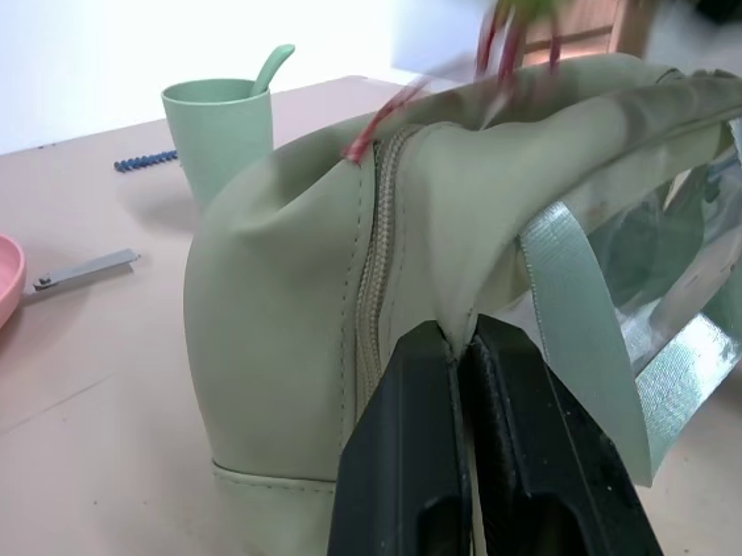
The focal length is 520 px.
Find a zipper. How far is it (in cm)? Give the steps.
Position in the image: (388, 152)
Edges: (355, 399), (397, 132)
Size in pixels = sqrt((397 - 355)**2 + (399 - 132)**2) = 270 px
Physical size ~ 6.2 cm
Depth = focal length * physical size / size in pixels = 520 * 6.2 / 270 = 11.9 cm
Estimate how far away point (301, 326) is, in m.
0.12
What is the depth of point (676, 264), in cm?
19.3
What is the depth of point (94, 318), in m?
0.31
